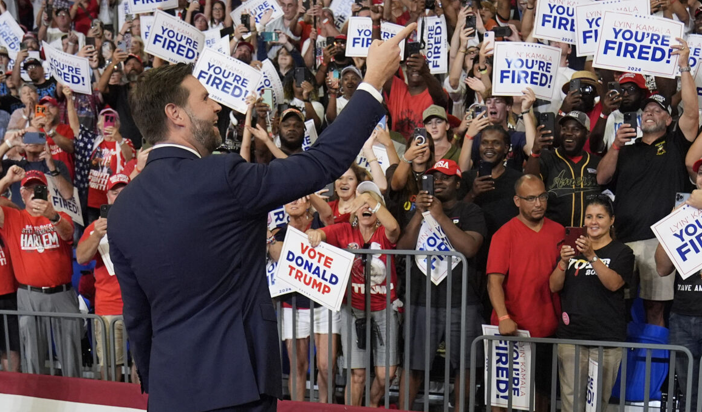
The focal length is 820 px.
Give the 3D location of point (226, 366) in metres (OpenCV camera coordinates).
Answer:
(-0.37, 0.48, 2.45)

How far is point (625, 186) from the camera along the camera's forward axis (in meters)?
5.77

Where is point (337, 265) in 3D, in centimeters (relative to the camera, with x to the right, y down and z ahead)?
(-9, 38, 518)

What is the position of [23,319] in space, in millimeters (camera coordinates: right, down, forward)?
(-2600, 904, 6512)

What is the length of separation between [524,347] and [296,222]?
6.07 ft

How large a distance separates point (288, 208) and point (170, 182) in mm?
3457

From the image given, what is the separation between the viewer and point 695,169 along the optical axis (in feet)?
17.7

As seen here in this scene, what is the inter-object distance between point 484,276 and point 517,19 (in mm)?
3395

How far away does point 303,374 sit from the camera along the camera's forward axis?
5.78 metres

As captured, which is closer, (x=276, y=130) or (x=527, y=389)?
(x=527, y=389)

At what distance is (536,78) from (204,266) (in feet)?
15.2

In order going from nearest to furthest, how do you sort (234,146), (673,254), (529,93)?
(673,254) < (529,93) < (234,146)

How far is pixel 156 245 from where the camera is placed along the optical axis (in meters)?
2.40

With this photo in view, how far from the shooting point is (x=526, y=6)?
7.75m

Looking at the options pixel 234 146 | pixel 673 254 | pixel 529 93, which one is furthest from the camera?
pixel 234 146

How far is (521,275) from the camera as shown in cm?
544

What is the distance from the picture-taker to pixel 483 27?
793 centimetres

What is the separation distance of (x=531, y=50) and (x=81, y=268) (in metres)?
4.66

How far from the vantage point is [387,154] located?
6641 millimetres

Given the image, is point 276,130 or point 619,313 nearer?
point 619,313

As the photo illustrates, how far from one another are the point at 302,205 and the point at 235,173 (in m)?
3.46

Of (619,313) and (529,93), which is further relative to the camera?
(529,93)

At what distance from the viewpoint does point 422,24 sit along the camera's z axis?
778 centimetres
